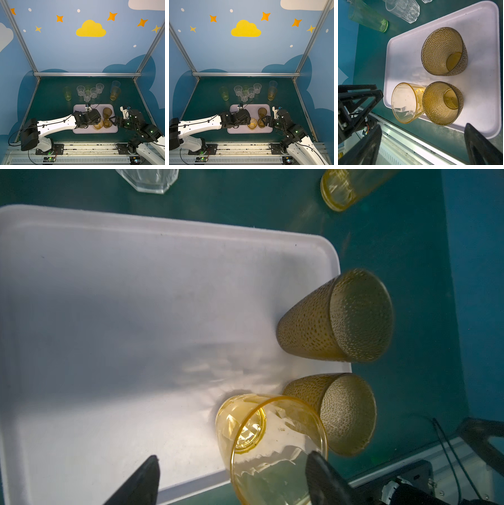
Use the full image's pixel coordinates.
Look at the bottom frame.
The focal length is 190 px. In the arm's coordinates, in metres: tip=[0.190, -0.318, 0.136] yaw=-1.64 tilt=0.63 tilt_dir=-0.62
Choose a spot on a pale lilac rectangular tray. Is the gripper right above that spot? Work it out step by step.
Pale lilac rectangular tray: at (83, 315)
Spot straight below the gripper: (192, 403)
Offset right in the picture ≈ -0.103 m
Offset up in the picture ≈ 0.085 m
Picture right, in the arm's axes = (cos(yaw), sin(yaw)) = (cos(-1.64), sin(-1.64)) = (-0.069, -0.998)
Picture up, in the arm's axes = (-sin(yaw), cos(yaw)) = (0.998, -0.069)
Move = offset right × picture right + offset up × picture up = -0.103 × (-0.069, -0.998) + 0.085 × (0.998, -0.069) = (0.092, 0.097) m
Target = tip + move = (0.190, -0.318) + (0.092, 0.097) = (0.282, -0.221) m
Distance to move = √(0.092² + 0.097²) = 0.134 m
Lined up (within 0.02 m)? 0.134 ≥ 0.02, so no
